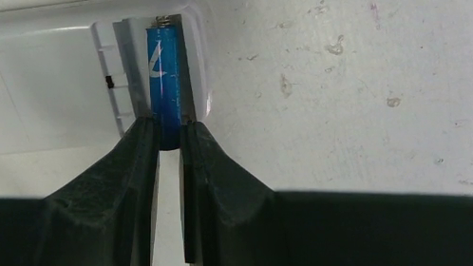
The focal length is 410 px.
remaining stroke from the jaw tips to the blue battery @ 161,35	0.012 metres
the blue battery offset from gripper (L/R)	left by 0.002 metres
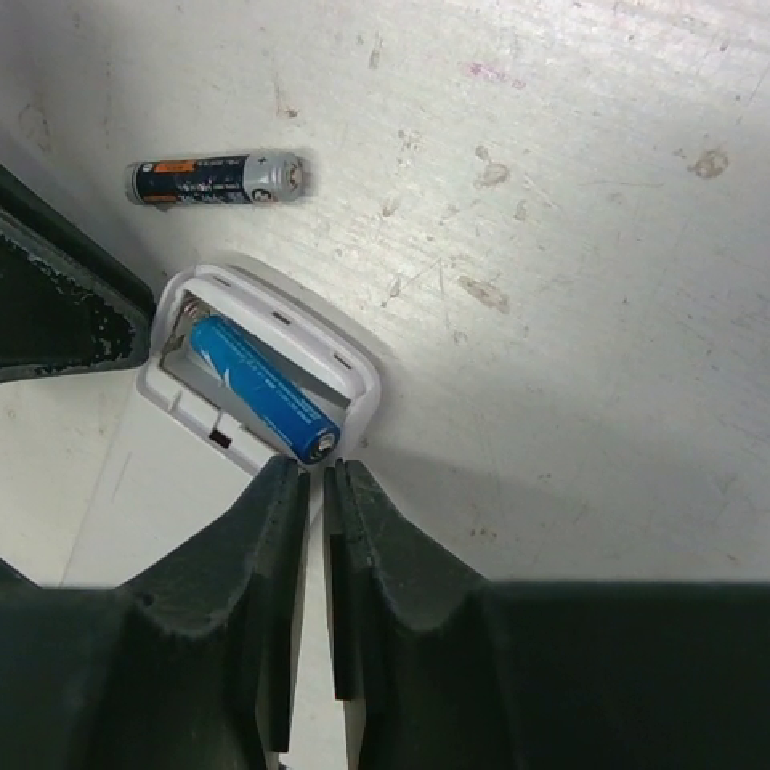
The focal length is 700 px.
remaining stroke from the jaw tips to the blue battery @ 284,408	0.008 metres
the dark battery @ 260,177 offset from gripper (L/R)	left by 0.011 metres
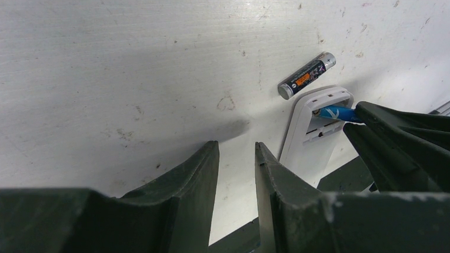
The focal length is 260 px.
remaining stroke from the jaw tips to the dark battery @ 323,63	0.046 metres
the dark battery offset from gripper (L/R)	right by 0.054 metres
